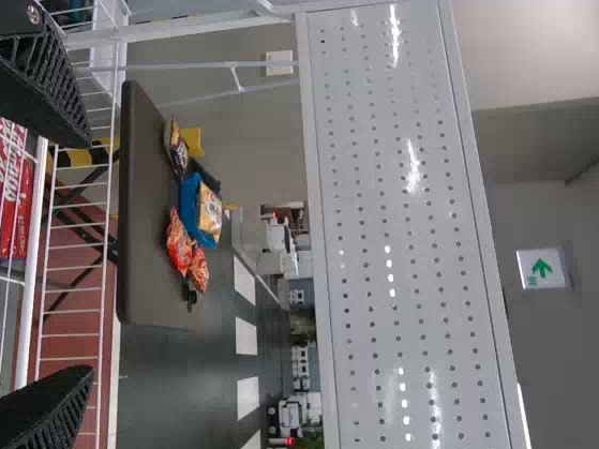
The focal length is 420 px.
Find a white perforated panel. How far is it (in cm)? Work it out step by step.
Location: (406, 258)
Edge pixels: (314, 277), (494, 251)
Apparent size = √((494 − 314)² + (277 − 251)²) = 182 px
True size ≈ 18.8 cm
Distance = focal length × true size ÷ apparent size = 420 × 18.8 ÷ 182 = 43.4 cm
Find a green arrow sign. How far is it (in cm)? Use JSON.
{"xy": [542, 269], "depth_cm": 224.3}
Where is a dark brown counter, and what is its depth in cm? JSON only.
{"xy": [144, 214], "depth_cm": 132.7}
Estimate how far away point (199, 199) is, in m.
1.624
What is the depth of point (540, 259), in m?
2.253
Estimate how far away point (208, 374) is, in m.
4.647
